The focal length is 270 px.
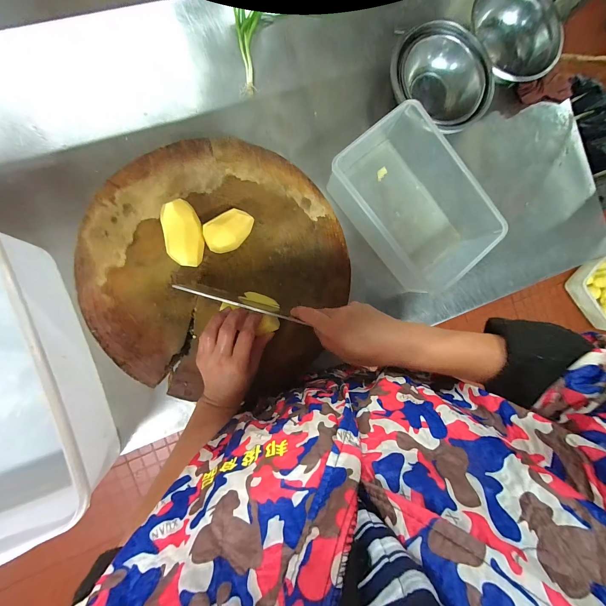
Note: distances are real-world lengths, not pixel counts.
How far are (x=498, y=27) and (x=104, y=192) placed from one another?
89.7 cm

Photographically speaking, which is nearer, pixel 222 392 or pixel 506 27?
pixel 222 392

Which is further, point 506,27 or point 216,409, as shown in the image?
point 506,27

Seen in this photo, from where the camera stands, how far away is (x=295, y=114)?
548mm

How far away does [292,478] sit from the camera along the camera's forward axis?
19.8 cm

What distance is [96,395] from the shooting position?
45.6 cm

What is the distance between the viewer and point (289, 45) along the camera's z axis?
0.553 metres

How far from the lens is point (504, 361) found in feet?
0.889

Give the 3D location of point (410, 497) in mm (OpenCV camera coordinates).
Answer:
(66, 120, 169)

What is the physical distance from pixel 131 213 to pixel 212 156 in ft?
0.488

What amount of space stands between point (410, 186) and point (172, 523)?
2.113 ft

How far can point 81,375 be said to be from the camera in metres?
0.431

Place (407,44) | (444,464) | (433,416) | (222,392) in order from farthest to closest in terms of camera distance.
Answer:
(407,44) → (222,392) → (433,416) → (444,464)

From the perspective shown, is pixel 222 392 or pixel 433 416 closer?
pixel 433 416

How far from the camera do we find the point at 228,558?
0.166m

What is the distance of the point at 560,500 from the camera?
0.515 ft

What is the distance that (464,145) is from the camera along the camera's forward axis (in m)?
0.644

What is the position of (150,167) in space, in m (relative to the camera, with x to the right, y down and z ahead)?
(-0.226, -0.200, 0.406)

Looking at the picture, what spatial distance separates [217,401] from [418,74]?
713 mm

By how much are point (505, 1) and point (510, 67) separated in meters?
0.120

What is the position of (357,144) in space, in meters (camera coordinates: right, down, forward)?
(0.092, -0.268, 0.464)

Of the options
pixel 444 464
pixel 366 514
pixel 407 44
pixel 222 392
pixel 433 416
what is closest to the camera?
pixel 366 514

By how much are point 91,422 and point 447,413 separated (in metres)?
0.490
